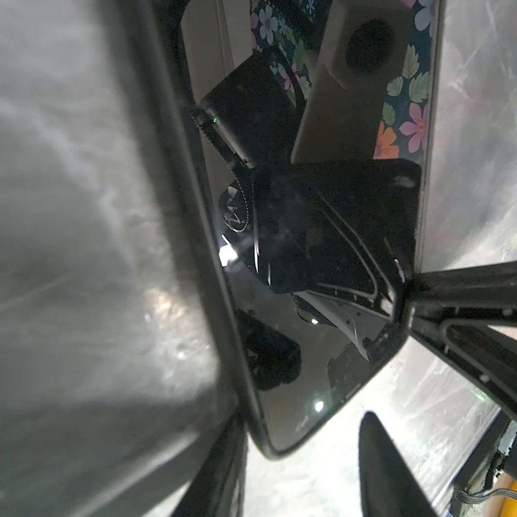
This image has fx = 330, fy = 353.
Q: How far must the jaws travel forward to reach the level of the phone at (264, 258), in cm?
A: 0.9 centimeters from the fingertips.
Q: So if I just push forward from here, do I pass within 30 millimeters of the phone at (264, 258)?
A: No.
